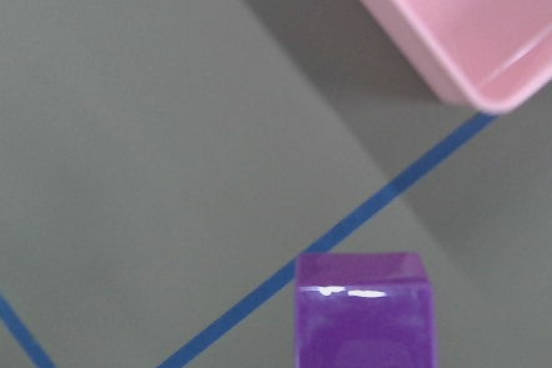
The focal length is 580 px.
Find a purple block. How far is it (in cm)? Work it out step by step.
Pixel: (365, 328)
Edge pixels: (296, 345), (435, 345)
Span in pixels = 435 - 296 = 139 px
Actual span ≈ 2.9 cm
Depth = focal length × actual span / span in pixels = 580 × 2.9 / 139 = 12.1 cm
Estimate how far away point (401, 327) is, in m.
0.121
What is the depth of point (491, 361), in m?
0.357
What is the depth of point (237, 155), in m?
0.365
